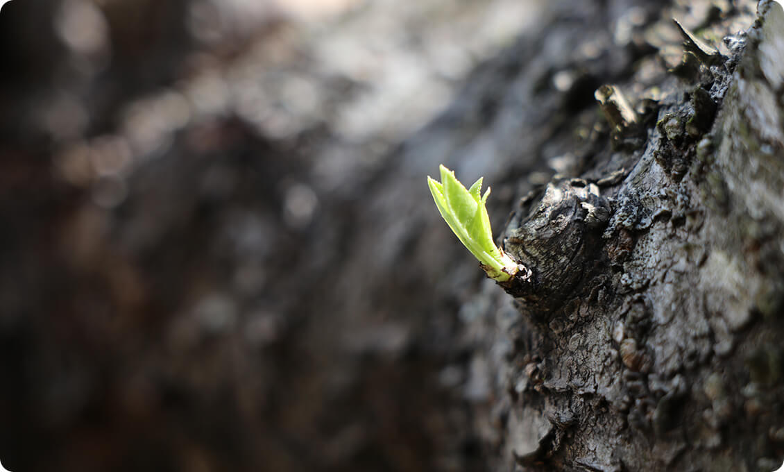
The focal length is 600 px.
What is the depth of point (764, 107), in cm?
8.6
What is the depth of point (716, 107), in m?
0.095
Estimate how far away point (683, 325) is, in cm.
9.2
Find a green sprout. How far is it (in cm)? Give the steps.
Position in the image: (471, 223)
Edge pixels: (440, 168), (507, 279)
Span in pixels = sqrt((507 - 440)^2 + (279 - 168)^2) = 130 px
Physical span: about 2.1 cm
Depth = focal length * physical span / span in pixels = 600 * 2.1 / 130 = 9.7 cm
